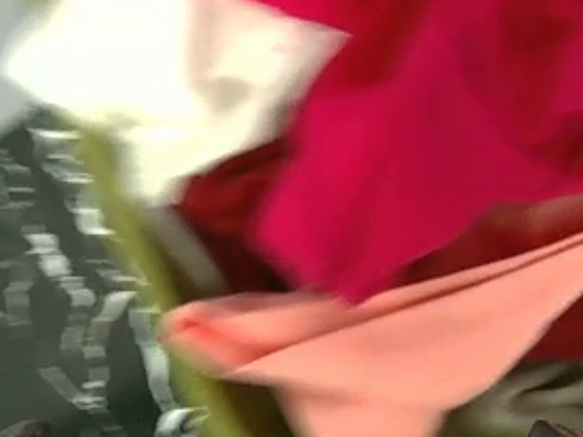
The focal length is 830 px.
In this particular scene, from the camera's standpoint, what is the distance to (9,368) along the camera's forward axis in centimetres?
48.5

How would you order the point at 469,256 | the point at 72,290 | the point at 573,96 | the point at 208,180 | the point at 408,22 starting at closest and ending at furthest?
the point at 573,96, the point at 408,22, the point at 469,256, the point at 208,180, the point at 72,290

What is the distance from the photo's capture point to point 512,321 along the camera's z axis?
24.5cm

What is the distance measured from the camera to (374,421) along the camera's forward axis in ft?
0.840

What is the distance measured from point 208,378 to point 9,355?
0.261m

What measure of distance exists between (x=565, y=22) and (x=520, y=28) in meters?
0.010

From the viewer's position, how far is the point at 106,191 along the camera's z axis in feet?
0.951

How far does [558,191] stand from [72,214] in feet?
1.115

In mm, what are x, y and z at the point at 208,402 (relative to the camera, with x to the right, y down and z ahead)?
(-27, 60, 266)

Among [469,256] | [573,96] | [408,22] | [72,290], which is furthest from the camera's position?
[72,290]

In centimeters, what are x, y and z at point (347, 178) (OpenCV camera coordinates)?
(1.4, -1.0, 21.5)

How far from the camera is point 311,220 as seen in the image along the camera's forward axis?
0.737 ft

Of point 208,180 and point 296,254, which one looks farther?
point 208,180

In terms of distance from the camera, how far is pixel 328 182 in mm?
218

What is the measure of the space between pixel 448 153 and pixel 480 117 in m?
0.011

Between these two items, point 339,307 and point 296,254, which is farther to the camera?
point 339,307

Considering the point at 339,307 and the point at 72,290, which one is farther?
the point at 72,290

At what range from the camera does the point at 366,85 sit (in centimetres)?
21.7

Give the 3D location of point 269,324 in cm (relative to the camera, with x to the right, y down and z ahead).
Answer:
(-0.7, 3.3, 25.6)

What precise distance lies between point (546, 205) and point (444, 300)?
1.56 inches

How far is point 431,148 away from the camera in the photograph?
0.208 m

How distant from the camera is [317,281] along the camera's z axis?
23.3 cm

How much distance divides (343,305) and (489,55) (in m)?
0.085
